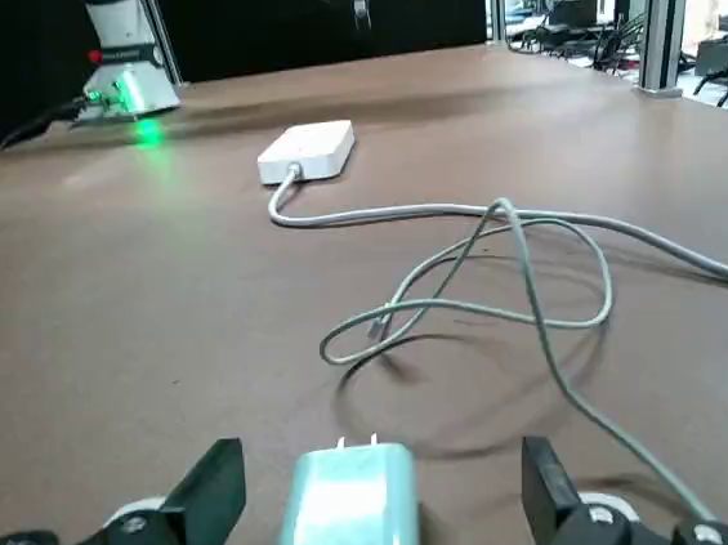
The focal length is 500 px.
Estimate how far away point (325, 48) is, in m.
1.60
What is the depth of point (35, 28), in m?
1.11
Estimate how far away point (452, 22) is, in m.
1.64
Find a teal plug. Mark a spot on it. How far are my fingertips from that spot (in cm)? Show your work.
Where the fingertips would meet: pixel (386, 443), depth ≈ 15.6 cm
Teal plug: pixel (351, 505), depth ≈ 15.3 cm
Ahead = object depth − fingertip depth = 15.3 − 15.6 = -0.3 cm
Right of the fingertips ≈ -1.1 cm
Down from the fingertips ≈ 1.8 cm
Total distance = √(ahead² + right² + down²) = √((-0.3)² + (-1.1)² + 1.8²) = 2.1 cm
